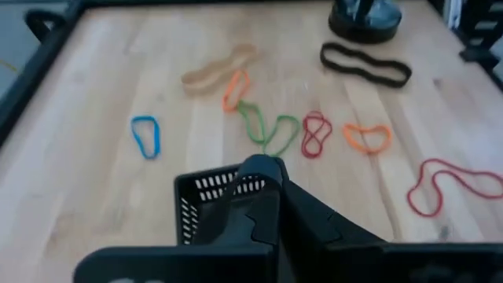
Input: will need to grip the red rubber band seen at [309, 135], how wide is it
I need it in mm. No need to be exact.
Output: 31 millimeters.
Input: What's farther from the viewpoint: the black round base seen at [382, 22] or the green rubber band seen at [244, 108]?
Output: The black round base.
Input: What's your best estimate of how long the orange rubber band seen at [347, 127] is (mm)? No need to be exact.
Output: 59 millimeters.
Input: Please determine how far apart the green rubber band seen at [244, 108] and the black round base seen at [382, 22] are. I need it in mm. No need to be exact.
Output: 285 millimeters.
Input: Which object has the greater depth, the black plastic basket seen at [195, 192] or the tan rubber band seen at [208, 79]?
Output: The tan rubber band.
